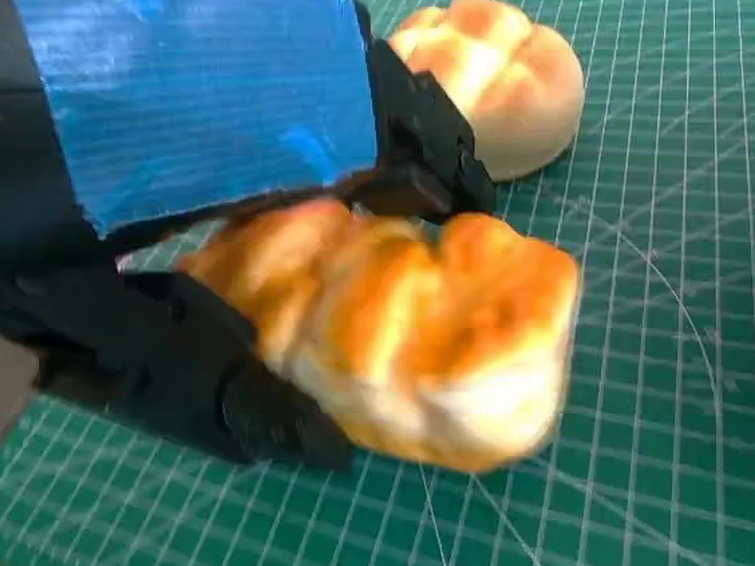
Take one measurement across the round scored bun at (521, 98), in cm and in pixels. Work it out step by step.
Actual size ≈ 6.3 cm
Endpoints: (450, 5), (561, 151)
Apparent size = sqrt((561 - 450)^2 + (151 - 5)^2) = 183 px
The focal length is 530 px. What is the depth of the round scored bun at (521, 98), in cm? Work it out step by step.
Depth = focal length * actual size / apparent size = 530 * 6.3 / 183 = 18.2 cm
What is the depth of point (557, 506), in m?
0.128
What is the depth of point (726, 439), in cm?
12.8
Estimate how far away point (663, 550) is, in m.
0.118
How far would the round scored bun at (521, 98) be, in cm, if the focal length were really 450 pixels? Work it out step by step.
Depth = focal length * actual size / apparent size = 450 * 6.3 / 183 = 15.5 cm
